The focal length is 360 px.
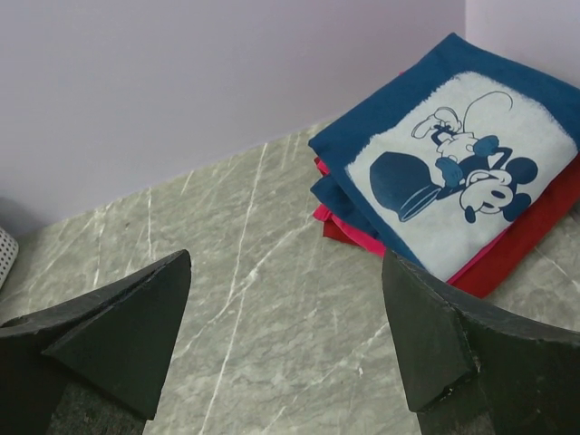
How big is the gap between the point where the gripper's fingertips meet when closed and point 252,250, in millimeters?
352

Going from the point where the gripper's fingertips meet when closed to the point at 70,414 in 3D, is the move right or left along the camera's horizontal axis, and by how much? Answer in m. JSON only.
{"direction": "left", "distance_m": 0.043}

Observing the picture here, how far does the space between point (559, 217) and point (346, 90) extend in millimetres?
370

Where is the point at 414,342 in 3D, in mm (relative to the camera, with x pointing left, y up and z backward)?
(-36, -39, -108)

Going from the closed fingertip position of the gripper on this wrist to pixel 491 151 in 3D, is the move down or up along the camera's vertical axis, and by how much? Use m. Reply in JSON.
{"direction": "up", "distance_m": 0.078}

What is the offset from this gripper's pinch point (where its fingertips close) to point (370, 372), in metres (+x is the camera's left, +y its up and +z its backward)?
(-0.077, -0.135, -0.197)

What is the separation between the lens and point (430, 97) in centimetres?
37.6

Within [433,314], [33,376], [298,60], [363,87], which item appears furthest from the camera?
[363,87]

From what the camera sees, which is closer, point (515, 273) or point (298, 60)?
point (515, 273)

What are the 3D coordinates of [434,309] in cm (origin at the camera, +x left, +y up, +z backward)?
(-3.6, -2.4, -9.2)

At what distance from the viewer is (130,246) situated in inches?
23.22

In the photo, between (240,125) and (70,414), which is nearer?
(70,414)

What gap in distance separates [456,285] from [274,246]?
0.790 feet

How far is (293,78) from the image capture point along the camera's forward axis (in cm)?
57.2

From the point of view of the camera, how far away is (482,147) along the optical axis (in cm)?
33.4

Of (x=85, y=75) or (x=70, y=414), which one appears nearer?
(x=70, y=414)

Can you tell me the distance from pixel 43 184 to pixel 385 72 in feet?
2.12

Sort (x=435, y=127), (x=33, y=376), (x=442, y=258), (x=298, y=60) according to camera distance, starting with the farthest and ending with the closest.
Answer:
(x=298, y=60), (x=435, y=127), (x=442, y=258), (x=33, y=376)

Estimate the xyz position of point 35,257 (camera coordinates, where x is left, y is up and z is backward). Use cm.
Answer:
(49.0, -7.9, -66.1)

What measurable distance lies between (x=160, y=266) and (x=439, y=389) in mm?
94

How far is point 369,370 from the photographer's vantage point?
0.35 metres

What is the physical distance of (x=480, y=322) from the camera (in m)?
0.07

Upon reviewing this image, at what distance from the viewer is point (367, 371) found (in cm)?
34.8

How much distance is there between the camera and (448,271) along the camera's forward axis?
12.56 inches

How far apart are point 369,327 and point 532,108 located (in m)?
0.27

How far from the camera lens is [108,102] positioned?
1.854 feet

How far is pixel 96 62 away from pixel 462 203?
53.4 centimetres
